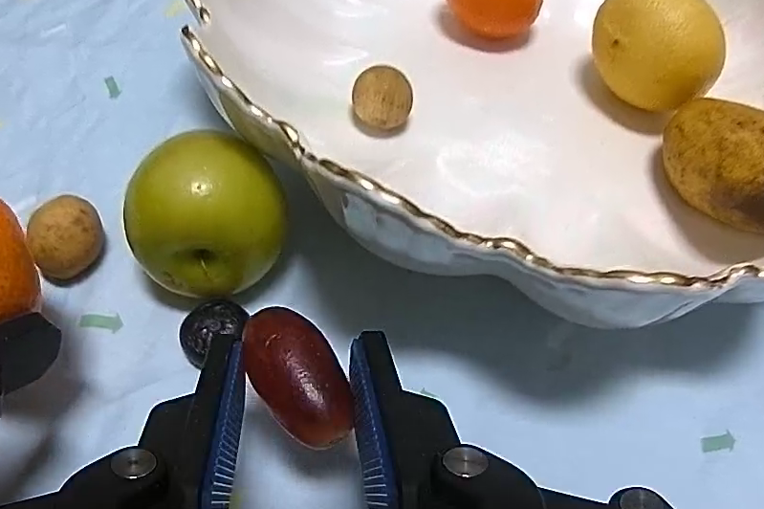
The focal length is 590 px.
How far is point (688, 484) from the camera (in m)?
0.124
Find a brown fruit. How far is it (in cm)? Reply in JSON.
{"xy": [739, 165], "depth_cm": 14.1}
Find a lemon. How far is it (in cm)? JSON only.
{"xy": [658, 44], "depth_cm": 18.1}
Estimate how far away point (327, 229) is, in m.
0.194
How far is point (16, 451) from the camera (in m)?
0.146
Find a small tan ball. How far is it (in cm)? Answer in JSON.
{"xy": [381, 99], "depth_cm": 20.0}
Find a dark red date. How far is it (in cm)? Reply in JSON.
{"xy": [297, 376], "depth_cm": 11.4}
